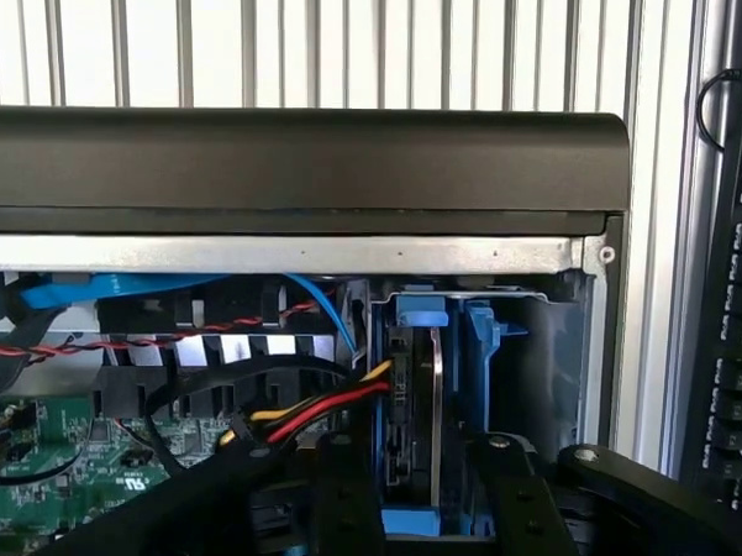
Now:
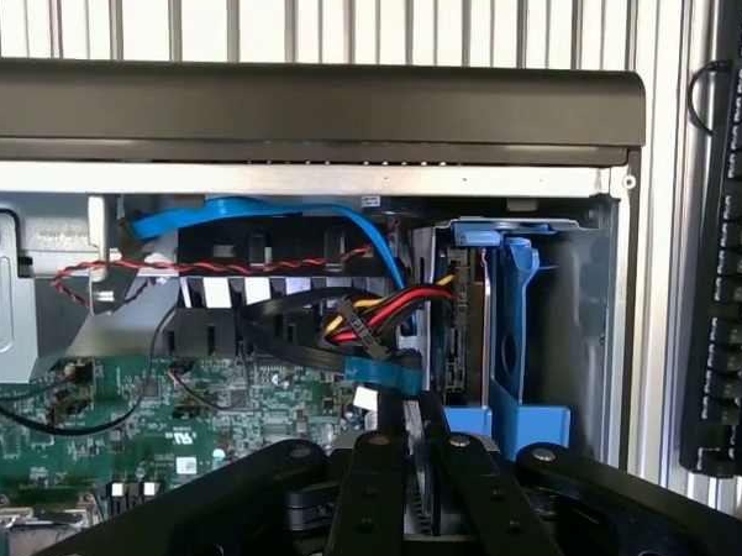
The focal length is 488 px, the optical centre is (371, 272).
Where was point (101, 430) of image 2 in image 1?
[46, 477]
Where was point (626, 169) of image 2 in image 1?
[603, 239]
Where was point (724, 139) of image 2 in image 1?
[737, 158]
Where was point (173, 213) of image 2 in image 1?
[58, 287]
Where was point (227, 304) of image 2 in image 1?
[158, 362]
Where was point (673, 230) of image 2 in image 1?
[676, 258]
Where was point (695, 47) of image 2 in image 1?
[707, 53]
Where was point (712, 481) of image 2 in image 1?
hidden
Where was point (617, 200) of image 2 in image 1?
[592, 276]
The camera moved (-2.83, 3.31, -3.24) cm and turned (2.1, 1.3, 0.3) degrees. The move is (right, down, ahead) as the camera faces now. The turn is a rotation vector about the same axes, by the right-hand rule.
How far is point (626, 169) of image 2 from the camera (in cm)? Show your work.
Same point in image 1: (603, 239)
Lens distortion: small
Corrected for the turn = (603, 239) rotated by (-2.1, -1.3, -0.3) degrees = (589, 256)
Disparity in y = 256 − 169 = 87 px
Pixels from centre = 256 − 272 = -16 px
Depth = (focal length × move down − pixels from centre × move ahead) ÷ disparity = (488 × 3.31 − (-16) × (-3.24)) ÷ 87 = (1615.28 − 51.84) ÷ 87 = 1563.44 ÷ 87 = 18.0 cm
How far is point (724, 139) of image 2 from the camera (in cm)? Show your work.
Same point in image 1: (737, 158)
Lens distortion: small
Corrected for the turn = (737, 158) rotated by (-2.1, -1.3, -0.3) degrees = (717, 177)
Disparity in y = 177 − 139 = 38 px
Pixels from centre = 177 − 272 = -95 px
Depth = (focal length × move down − pixels from centre × move ahead) ÷ disparity = (488 × 3.31 − (-95) × (-3.24)) ÷ 38 = (1615.28 − 307.8) ÷ 38 = 1307.48 ÷ 38 = 34.4 cm
